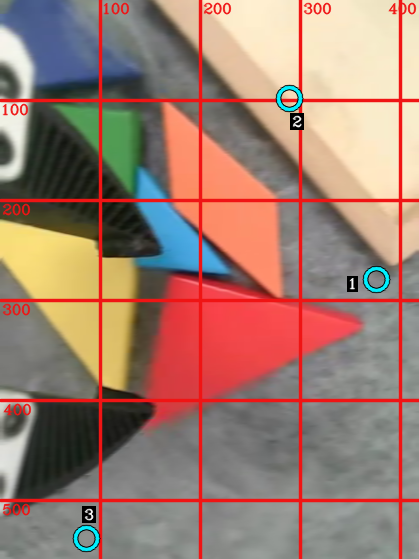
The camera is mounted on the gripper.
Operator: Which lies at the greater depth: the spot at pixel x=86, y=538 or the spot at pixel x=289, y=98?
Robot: spot at pixel x=86, y=538
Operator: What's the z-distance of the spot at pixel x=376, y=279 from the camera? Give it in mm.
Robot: 142
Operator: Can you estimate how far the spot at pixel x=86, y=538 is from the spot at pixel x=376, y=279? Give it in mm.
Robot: 182
